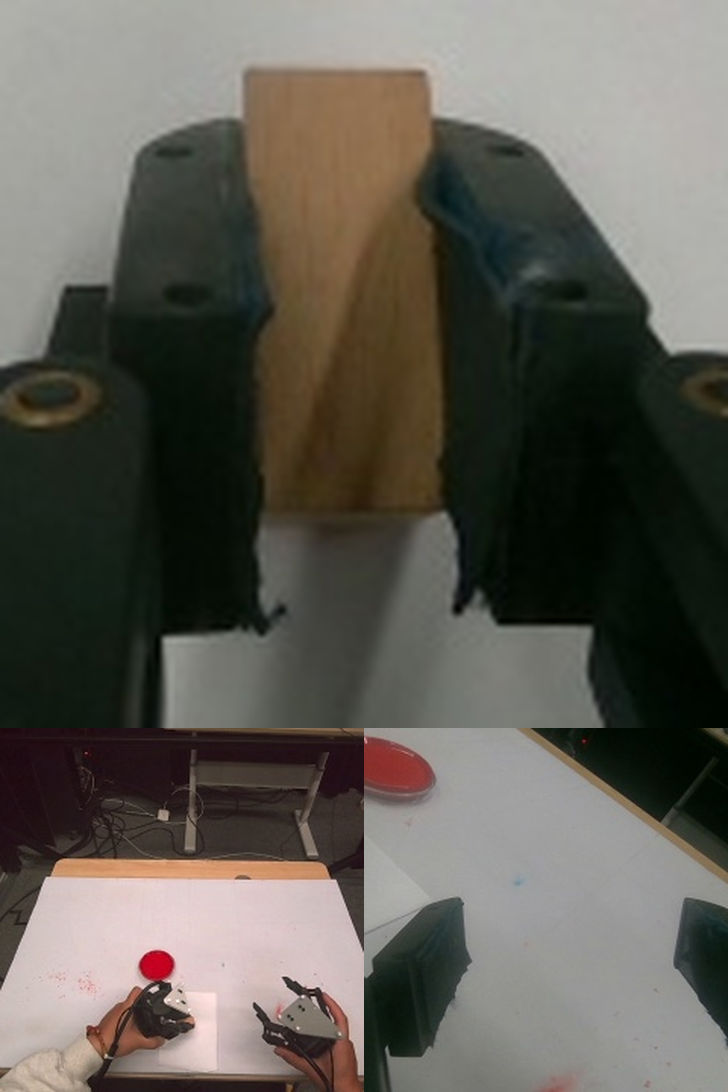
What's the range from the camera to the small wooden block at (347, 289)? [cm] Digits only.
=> 9.7
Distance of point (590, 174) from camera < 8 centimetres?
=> no
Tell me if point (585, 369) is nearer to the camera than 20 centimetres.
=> yes
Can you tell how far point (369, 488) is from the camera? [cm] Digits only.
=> 9.6
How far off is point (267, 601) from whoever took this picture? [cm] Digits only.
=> 10.8
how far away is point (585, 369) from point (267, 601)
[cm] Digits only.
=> 4.2
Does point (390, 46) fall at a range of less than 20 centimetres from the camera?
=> yes
